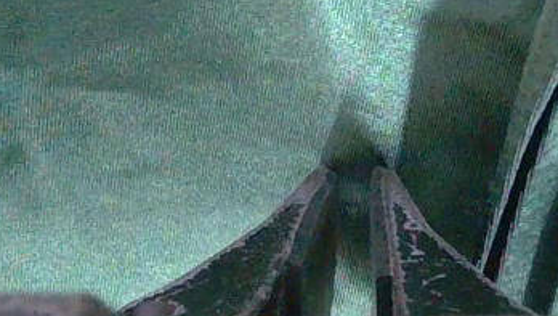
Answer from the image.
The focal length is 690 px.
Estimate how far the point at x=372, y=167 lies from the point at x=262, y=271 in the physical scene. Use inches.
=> approximately 2.5 in
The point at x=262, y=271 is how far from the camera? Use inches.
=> approximately 3.6 in
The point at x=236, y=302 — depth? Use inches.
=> approximately 3.3 in
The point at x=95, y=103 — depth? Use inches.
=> approximately 6.1 in
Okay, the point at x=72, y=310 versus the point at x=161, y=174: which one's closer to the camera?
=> the point at x=72, y=310
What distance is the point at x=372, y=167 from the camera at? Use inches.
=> approximately 6.0 in
